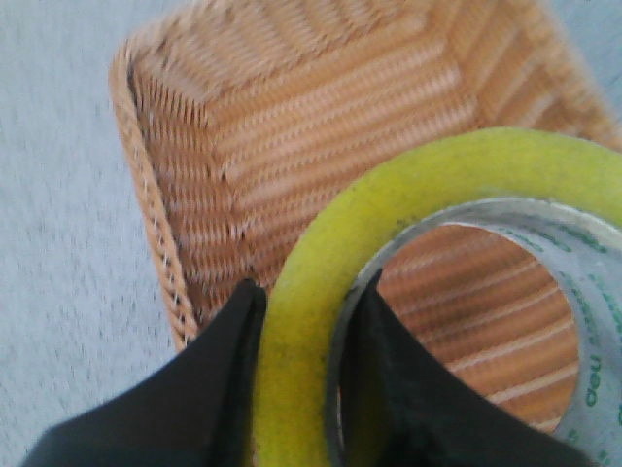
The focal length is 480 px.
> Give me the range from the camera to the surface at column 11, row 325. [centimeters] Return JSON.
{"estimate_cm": 34.6}
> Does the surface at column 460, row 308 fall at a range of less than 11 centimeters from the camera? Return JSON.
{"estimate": false}
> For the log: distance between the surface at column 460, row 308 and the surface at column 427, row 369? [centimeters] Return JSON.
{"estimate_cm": 20.4}
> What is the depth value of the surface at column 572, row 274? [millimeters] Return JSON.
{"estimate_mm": 135}
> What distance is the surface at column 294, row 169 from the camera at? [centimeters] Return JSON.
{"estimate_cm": 31.4}
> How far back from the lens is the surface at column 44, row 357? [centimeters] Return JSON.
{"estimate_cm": 33.6}
